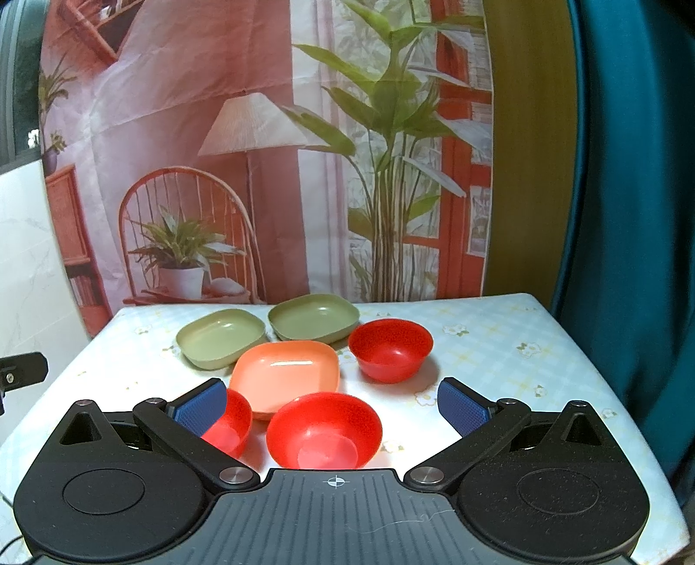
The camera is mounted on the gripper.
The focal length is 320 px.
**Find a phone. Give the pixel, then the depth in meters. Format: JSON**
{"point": null, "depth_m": null}

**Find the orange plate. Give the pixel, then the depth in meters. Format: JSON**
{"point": [287, 367], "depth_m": 0.467}

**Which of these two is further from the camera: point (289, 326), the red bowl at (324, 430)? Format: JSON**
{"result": "point (289, 326)"}

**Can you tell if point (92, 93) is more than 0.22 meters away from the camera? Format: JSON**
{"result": true}

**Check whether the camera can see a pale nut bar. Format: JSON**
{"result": false}

